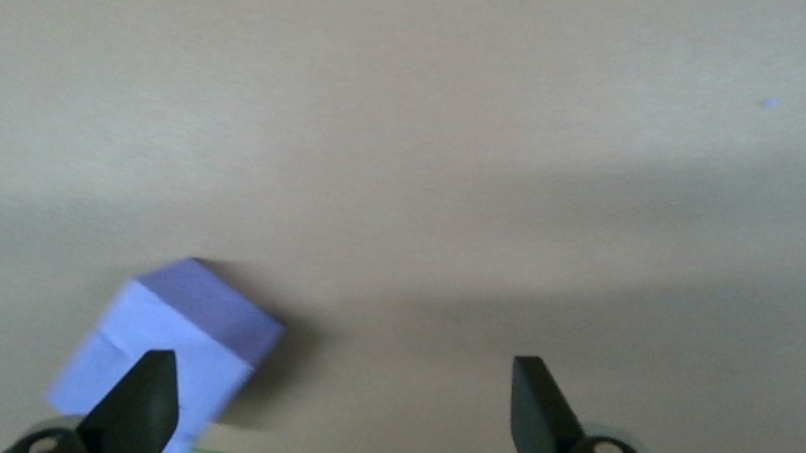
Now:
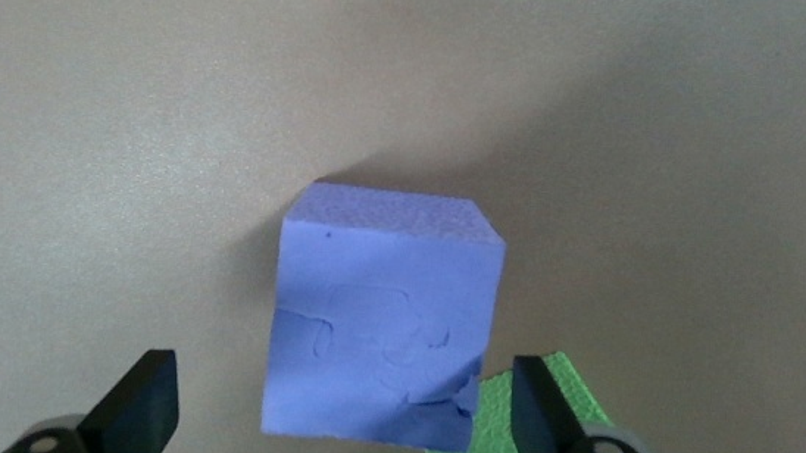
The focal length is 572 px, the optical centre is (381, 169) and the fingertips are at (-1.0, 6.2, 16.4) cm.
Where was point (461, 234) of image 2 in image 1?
[234, 347]
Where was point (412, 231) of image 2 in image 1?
[204, 328]
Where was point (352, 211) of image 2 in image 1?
[186, 293]
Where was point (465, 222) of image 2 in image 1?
[252, 341]
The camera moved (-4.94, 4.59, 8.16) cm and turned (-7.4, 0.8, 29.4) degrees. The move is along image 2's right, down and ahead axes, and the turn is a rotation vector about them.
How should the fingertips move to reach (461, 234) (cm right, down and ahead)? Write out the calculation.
Match in image 1: (234, 347)
Lens distortion: small
Corrected for the turn = (234, 347) rotated by (7.4, -0.8, -29.4) degrees = (316, 321)
Parallax in x = 316 - 461 = -145 px
Pixels from centre = 316 - 381 = -65 px
Depth = (focal length * move right - pixels from centre * move ahead) / parallax = (572 * (-4.94) - (-65) * 8.16) / (-145) = (-2825.68 - (-530.4)) / (-145) = -2295.28 / (-145) = 15.8 cm
Right of the camera = (x - centre x) * depth / focal length = (461 - 381) * 15.8 / 572 = 2.2 cm
Down from the camera = (y - centre y) * depth / focal length = (234 - 169) * 15.8 / 572 = 1.8 cm
From the fingertips = (right, down, depth) - fingertips = (2.2, 1.8, 15.8) - (-1.0, 6.2, 16.4) = (3.2, -4.4, -0.6) cm
Between the fingers? no
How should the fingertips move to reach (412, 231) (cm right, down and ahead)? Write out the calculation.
Match in image 1: (204, 328)
Lens distortion: small
Corrected for the turn = (204, 328) rotated by (7.4, -0.8, -29.4) degrees = (282, 320)
Parallax in x = 282 - 412 = -130 px
Pixels from centre = 282 - 381 = -99 px
Depth = (focal length * move right - pixels from centre * move ahead) / parallax = (572 * (-4.94) - (-99) * 8.16) / (-130) = (-2825.68 - (-807.84)) / (-130) = -2017.84 / (-130) = 15.5 cm
Right of the camera = (x - centre x) * depth / focal length = (412 - 381) * 15.5 / 572 = 0.8 cm
Down from the camera = (y - centre y) * depth / focal length = (231 - 169) * 15.5 / 572 = 1.7 cm
From the fingertips = (right, down, depth) - fingertips = (0.8, 1.7, 15.5) - (-1.0, 6.2, 16.4) = (1.8, -4.5, -0.9) cm
Between the fingers? no
